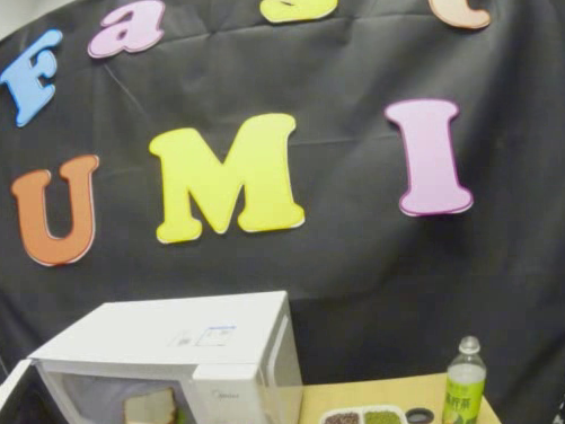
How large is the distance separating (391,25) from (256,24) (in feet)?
1.09

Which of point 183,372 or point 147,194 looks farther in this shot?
point 147,194

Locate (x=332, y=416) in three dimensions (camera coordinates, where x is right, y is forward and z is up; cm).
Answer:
(8.2, 55.0, -41.4)

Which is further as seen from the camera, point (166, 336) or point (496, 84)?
point (496, 84)

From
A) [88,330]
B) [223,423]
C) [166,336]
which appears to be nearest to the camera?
[223,423]

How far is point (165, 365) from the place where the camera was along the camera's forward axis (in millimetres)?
417

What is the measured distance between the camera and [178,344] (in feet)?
1.56

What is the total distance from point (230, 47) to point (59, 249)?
0.77 m

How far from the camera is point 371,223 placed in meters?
0.80

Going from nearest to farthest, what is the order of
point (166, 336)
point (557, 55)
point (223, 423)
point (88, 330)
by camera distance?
point (223, 423) → point (166, 336) → point (88, 330) → point (557, 55)

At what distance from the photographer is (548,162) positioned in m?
0.71

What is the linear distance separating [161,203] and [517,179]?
2.809 feet

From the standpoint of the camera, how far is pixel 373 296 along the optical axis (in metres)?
0.80

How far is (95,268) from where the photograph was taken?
35.33 inches

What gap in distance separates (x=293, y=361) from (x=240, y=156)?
1.752 ft

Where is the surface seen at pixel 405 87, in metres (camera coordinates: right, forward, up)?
(0.271, 0.782, 0.350)

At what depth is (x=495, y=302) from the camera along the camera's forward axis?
746mm

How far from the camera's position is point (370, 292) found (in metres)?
0.80

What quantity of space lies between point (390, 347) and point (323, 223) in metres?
0.38

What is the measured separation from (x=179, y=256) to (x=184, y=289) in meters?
0.10

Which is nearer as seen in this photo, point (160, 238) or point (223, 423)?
point (223, 423)

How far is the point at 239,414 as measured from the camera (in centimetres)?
37.6

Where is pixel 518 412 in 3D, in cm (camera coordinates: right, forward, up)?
(69.1, 73.6, -63.4)
